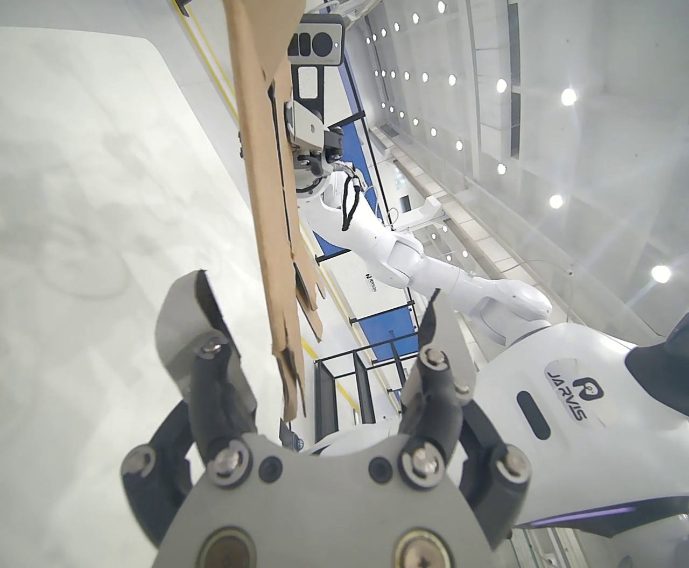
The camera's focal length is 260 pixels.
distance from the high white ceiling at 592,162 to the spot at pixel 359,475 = 418 cm
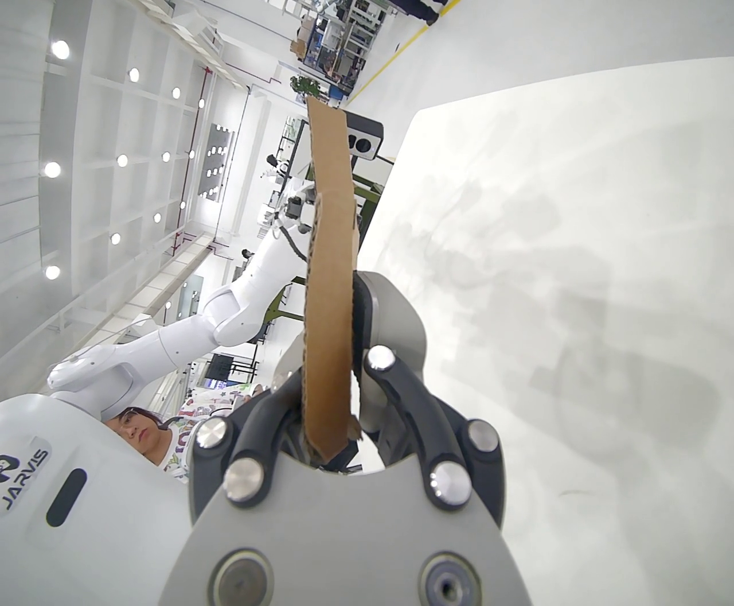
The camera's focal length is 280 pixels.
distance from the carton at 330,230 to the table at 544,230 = 24 cm
